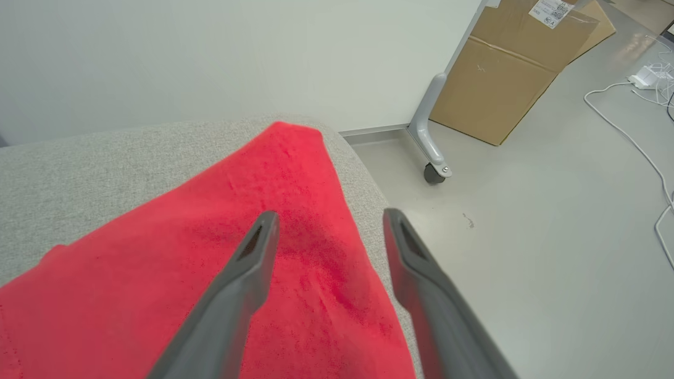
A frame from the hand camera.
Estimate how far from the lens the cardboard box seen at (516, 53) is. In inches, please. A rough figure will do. 33 inches
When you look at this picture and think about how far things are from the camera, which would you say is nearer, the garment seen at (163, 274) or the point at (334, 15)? The garment seen at (163, 274)
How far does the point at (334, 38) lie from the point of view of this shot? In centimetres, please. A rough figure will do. 62 centimetres
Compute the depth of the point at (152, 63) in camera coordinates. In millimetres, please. 509 millimetres
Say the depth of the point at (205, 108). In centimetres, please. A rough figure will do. 62 centimetres
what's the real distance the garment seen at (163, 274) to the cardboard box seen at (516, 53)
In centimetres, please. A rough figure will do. 99 centimetres
